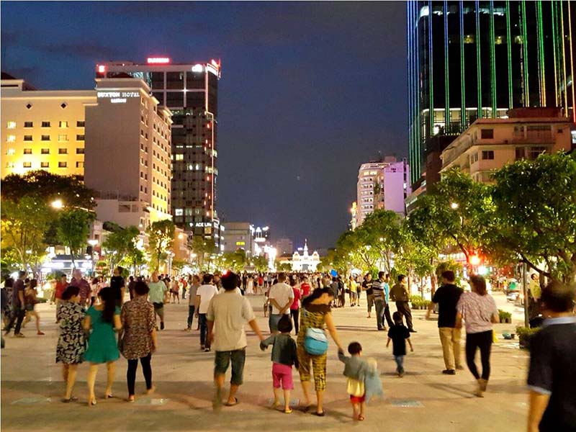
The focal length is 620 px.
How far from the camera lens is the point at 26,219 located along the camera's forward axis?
3828 cm

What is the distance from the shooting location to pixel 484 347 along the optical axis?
9188 millimetres

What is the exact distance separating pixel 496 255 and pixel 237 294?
8.03 meters

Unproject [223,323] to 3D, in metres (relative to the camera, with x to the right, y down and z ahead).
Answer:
(-0.84, 1.40, 8.04)

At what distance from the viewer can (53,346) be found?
49.4ft

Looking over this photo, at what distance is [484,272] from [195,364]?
116 ft

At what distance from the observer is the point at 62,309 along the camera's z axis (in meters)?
8.65

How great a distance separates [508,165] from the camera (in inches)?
547

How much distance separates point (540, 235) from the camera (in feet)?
42.3

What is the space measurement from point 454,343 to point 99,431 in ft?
21.0

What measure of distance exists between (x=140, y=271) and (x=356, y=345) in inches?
2317

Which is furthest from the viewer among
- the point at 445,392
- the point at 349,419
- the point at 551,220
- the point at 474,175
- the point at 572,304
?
the point at 474,175

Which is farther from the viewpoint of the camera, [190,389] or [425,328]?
[425,328]

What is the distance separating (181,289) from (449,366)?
4237cm

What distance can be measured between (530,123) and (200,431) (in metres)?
64.9

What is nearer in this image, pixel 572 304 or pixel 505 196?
pixel 572 304

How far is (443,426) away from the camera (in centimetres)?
719

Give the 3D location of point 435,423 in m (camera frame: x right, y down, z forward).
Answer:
(1.75, 2.47, 7.36)

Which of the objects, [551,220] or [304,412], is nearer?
[304,412]

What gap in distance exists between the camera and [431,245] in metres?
26.6

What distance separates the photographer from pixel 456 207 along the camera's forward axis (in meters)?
25.7

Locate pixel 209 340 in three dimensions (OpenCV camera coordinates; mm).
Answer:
(-1034, 1653, 8180)

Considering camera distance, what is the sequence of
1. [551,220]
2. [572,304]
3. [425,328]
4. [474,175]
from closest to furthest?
[572,304]
[551,220]
[425,328]
[474,175]
